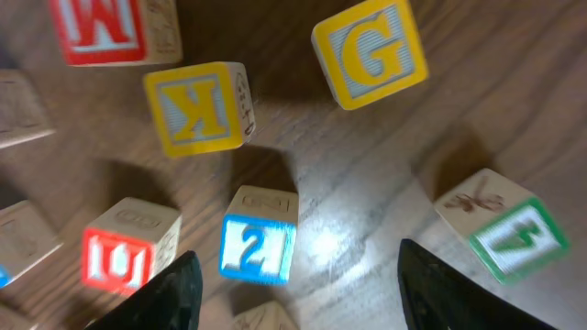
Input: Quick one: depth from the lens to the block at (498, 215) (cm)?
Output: 11.2 centimeters
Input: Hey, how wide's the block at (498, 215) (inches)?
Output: 1.2 inches
